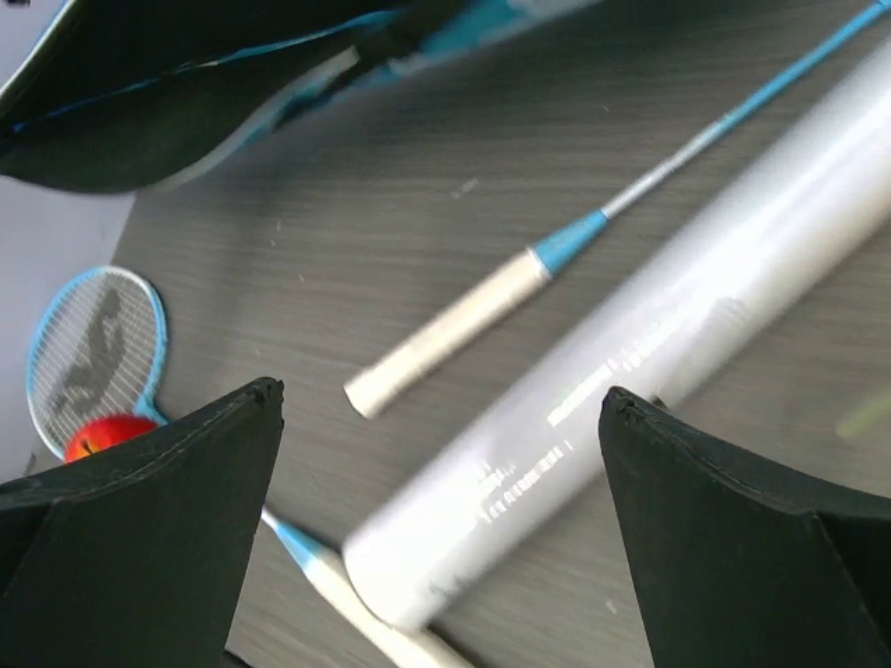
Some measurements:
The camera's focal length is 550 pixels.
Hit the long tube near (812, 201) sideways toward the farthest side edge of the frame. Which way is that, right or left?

left

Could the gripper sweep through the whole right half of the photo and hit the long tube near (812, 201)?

yes

